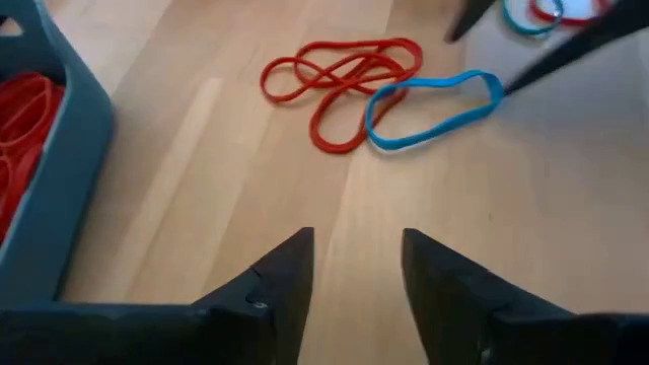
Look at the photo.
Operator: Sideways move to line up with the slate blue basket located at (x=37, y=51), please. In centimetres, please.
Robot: 14.6 cm to the left.
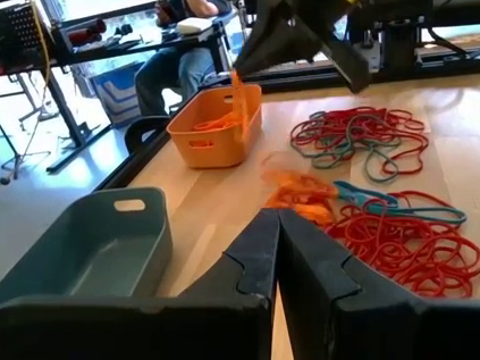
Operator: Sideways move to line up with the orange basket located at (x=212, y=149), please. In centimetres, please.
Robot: 5.2 cm to the left.
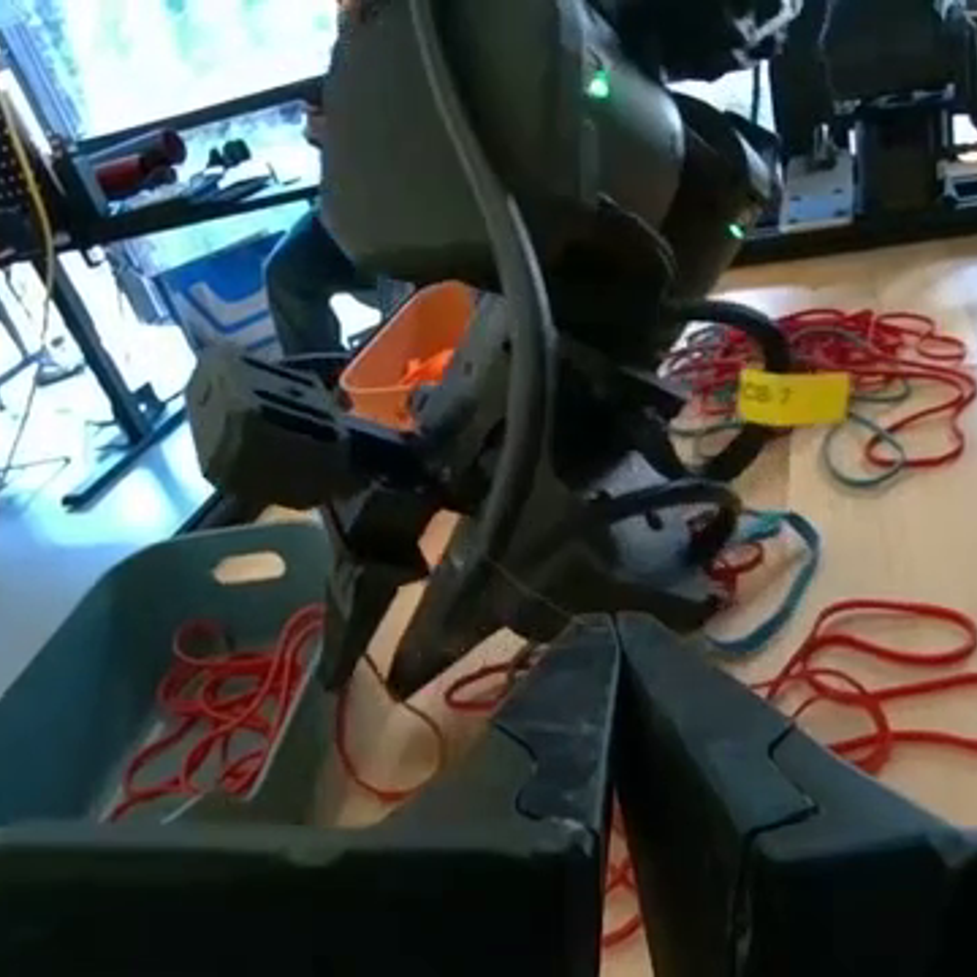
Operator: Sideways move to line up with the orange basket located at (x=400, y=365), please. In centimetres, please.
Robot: 9.3 cm to the left.
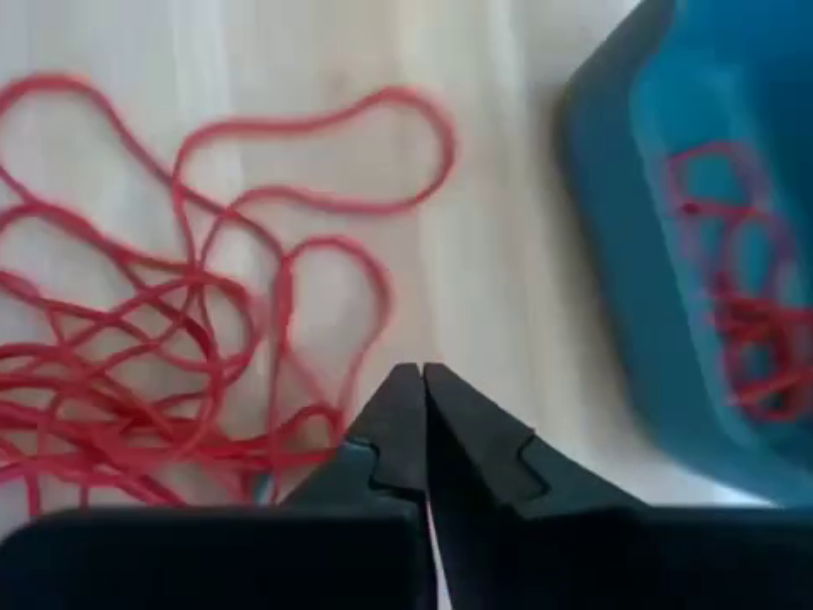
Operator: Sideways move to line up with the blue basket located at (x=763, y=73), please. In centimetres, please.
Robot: 13.2 cm to the right.
